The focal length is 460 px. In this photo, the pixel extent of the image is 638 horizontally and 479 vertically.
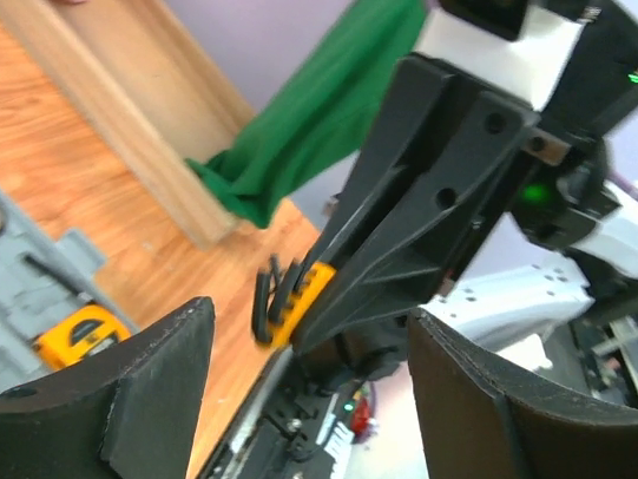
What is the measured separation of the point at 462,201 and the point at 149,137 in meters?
0.404

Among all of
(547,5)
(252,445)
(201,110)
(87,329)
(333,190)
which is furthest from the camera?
(333,190)

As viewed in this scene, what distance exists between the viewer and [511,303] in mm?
468

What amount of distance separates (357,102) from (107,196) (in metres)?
0.271

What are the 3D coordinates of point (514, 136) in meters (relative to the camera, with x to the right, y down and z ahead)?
(0.073, -0.038, 0.173)

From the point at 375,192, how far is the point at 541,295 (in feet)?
1.190

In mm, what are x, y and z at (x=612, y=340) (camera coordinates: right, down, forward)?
(2887, 992, 4500)

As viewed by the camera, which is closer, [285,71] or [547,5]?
[547,5]

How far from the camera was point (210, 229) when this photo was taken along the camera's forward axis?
0.512 metres

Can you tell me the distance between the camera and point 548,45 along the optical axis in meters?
0.184

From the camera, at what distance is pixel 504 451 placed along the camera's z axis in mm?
71

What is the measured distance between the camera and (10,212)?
1.202ft

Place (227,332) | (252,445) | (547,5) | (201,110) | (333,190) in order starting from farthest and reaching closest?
(333,190) > (201,110) > (227,332) > (252,445) > (547,5)

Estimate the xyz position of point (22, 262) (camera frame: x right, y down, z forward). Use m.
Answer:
(-0.238, 0.018, 0.362)

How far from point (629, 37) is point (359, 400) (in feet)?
1.548

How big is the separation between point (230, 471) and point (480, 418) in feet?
1.237

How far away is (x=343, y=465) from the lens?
494mm

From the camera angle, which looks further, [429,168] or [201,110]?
[201,110]

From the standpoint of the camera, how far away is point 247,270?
1.851ft

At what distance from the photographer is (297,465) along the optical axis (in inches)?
17.66

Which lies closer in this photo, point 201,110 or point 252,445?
point 252,445

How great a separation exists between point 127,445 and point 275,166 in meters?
0.419

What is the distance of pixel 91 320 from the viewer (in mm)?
355
